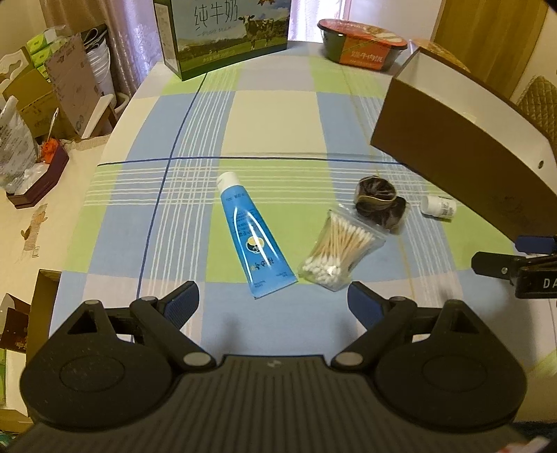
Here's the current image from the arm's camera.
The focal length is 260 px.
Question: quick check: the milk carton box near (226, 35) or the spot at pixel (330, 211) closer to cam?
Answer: spot at pixel (330, 211)

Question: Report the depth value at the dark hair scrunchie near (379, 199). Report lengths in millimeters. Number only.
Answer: 258

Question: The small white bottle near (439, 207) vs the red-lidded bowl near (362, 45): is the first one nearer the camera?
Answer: yes

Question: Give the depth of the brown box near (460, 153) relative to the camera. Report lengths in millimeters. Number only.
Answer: 266

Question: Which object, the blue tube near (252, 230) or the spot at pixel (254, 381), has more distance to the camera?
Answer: blue tube near (252, 230)

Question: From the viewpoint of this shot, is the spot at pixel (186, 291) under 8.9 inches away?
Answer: yes

